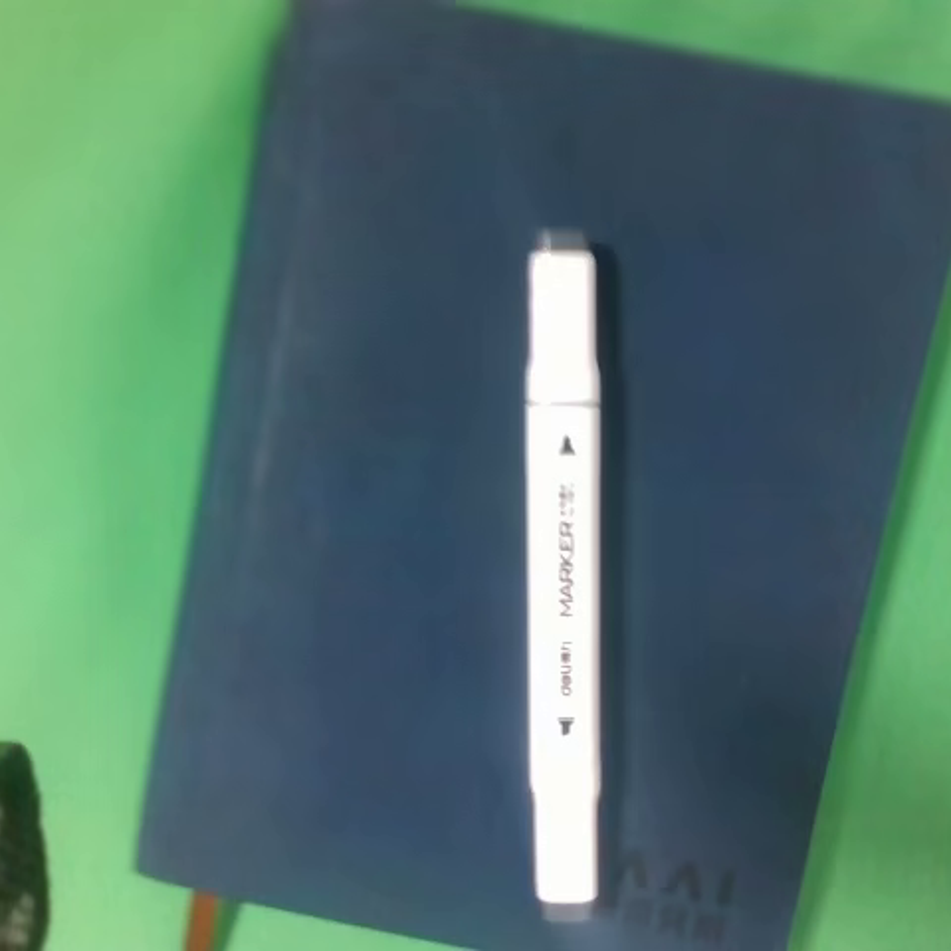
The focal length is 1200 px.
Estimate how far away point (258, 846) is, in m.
0.298
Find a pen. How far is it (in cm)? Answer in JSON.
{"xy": [565, 597], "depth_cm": 27.3}
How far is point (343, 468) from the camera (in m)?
0.289
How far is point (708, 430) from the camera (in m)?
0.284
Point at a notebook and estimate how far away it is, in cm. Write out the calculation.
Position in the image: (359, 537)
Opposite edges: (213, 426), (877, 559)
Apparent span = √((877 − 213)² + (559 − 426)²) = 677 px
Actual span ≈ 16.2 cm
Depth = focal length × actual span ÷ apparent span = 1200 × 16.2 ÷ 677 = 28.7 cm
